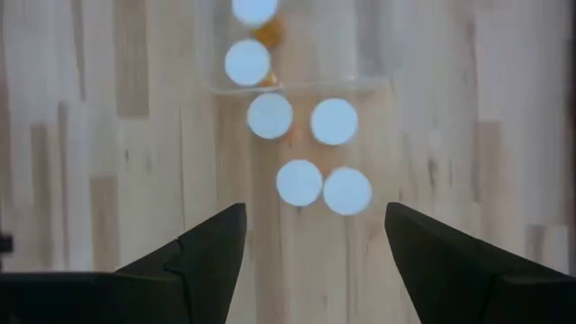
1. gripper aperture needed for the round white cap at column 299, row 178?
Something like 44 mm.
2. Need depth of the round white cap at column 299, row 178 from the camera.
Approximately 285 mm.
